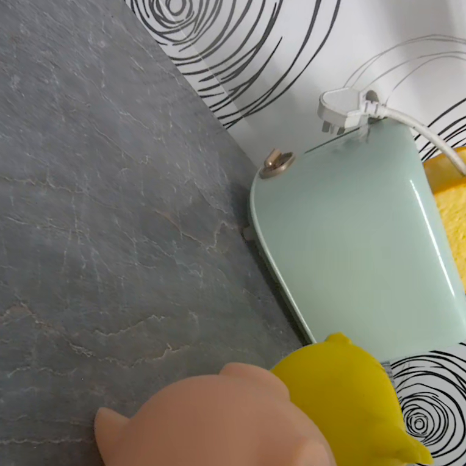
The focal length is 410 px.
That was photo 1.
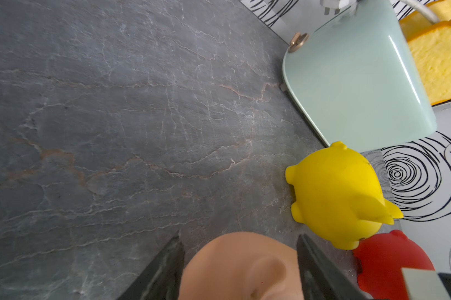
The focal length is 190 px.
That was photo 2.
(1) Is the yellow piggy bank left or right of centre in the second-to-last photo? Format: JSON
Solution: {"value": "right"}
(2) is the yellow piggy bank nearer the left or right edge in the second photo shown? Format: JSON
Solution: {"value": "right"}
